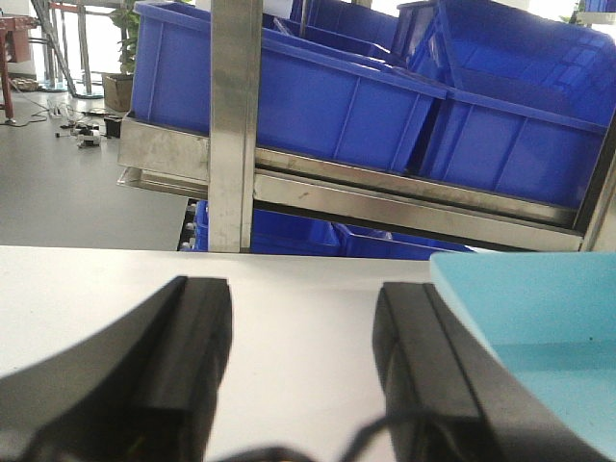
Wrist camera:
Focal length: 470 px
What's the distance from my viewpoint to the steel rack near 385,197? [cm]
Close to 74.0 cm.

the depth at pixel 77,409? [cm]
It's 6.2 cm away.

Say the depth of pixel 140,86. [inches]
26.2 in, roughly.

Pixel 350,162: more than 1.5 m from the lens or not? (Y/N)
N

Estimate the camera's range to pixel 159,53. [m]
0.633 m or so.

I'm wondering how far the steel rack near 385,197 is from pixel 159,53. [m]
approx 0.386 m

